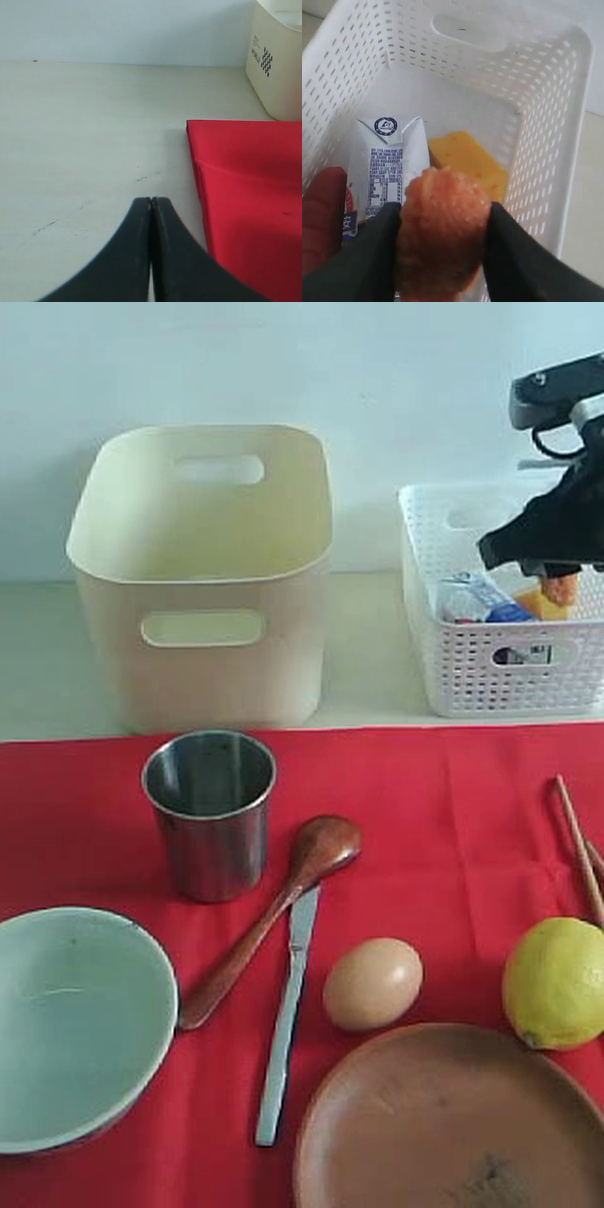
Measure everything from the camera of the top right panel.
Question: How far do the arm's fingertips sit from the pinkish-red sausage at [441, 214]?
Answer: 2.7 centimeters

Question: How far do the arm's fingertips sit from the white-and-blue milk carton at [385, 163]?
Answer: 6.9 centimeters

